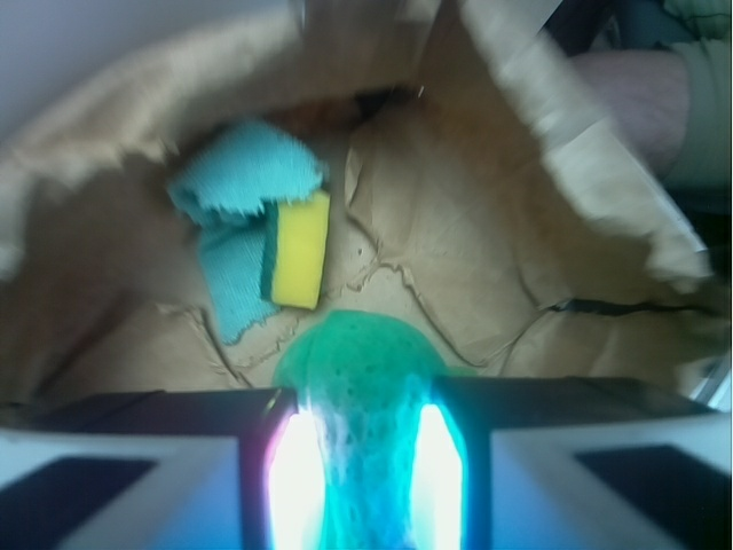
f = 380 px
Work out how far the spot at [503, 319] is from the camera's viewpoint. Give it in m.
The spot at [503, 319] lies at roughly 0.218 meters from the camera.
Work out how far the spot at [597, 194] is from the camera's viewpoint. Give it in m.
The spot at [597, 194] lies at roughly 0.117 meters from the camera.
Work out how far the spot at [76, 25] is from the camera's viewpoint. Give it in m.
The spot at [76, 25] lies at roughly 0.186 meters from the camera.
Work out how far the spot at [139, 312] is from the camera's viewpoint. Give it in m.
The spot at [139, 312] lies at roughly 0.198 meters from the camera.
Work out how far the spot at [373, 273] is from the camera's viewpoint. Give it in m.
The spot at [373, 273] lies at roughly 0.224 meters from the camera.
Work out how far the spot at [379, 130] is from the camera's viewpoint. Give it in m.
The spot at [379, 130] lies at roughly 0.226 meters from the camera.
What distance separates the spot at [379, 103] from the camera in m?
The spot at [379, 103] sits 0.225 meters from the camera.
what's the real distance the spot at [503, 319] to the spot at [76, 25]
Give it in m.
The direct distance between the spot at [503, 319] and the spot at [76, 25] works out to 0.290 meters.
